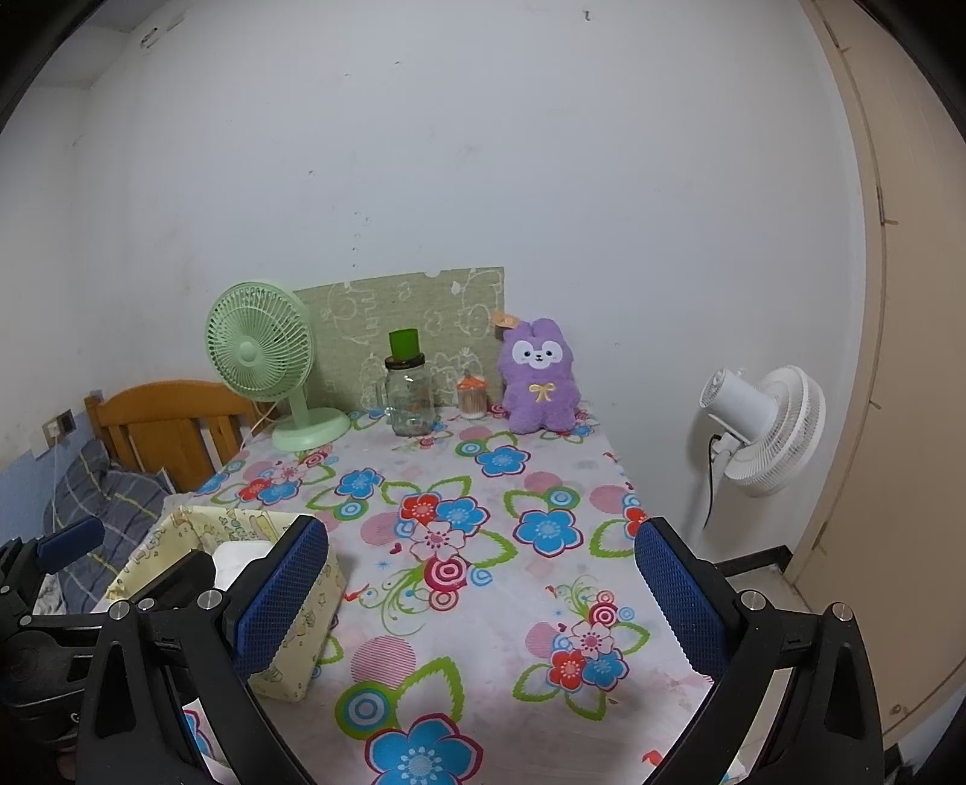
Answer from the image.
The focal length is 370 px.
(1) Seen from the camera, does reaching the green desk fan @ (259,345) from its left put the hand between the white fan @ (773,421) and the green desk fan @ (259,345)?
Solution: No
(2) In image pixels, stepping by dx = x of the green desk fan @ (259,345) minus x of the purple plush moves you which way, right or left?
Solution: Left
